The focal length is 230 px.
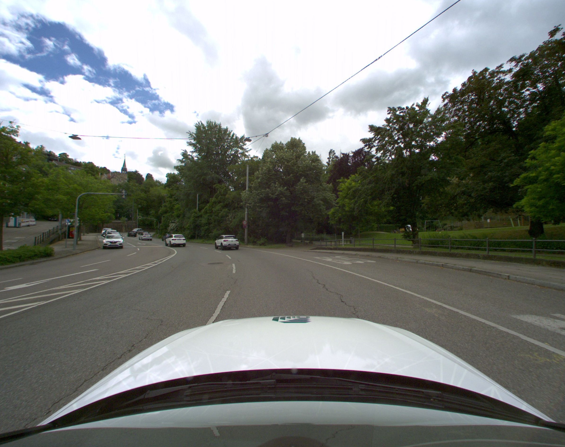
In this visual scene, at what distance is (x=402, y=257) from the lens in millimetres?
11530

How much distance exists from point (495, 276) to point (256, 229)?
28720mm

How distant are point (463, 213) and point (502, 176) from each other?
24.8 feet

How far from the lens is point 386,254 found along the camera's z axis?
13.6 meters

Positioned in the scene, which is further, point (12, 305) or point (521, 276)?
point (521, 276)

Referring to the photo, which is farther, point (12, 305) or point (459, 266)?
point (459, 266)

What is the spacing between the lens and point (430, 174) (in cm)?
1324

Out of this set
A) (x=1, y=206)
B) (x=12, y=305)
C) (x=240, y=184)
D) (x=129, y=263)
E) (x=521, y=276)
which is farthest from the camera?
(x=240, y=184)

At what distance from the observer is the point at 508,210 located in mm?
21394

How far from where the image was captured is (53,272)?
11.4 meters

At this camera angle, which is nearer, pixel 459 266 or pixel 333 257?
pixel 459 266

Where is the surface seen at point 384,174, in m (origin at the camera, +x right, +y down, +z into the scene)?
(7.24, -3.40, 16.19)

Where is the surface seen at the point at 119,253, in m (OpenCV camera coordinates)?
(-15.09, 2.72, 21.54)

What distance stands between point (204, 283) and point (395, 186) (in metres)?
13.8

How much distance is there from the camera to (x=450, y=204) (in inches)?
946

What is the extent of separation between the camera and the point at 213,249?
82.8 ft

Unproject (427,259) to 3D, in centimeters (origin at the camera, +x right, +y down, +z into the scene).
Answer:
(667, 163, 1038)

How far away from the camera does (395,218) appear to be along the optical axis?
16.2 meters

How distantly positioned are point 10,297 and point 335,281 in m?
9.24

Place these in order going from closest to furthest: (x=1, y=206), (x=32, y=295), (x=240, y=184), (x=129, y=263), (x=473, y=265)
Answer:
(x=32, y=295)
(x=473, y=265)
(x=129, y=263)
(x=1, y=206)
(x=240, y=184)

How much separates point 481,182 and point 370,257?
11.7 meters

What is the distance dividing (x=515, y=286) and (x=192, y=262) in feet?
44.3

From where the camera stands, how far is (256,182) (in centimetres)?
3198
